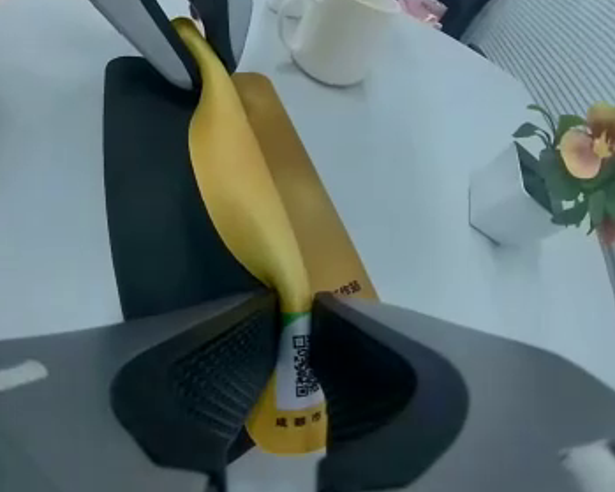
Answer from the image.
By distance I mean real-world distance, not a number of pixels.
Between pixel 367,309 and pixel 113,261, the distance is 120mm.
The distance between the lens and pixel 233,9 is 105mm.
Relative to the camera, pixel 113,261 sits at a depth of 120mm.
When pixel 81,293 and pixel 367,309 are compared by camera distance, the farther is pixel 81,293.
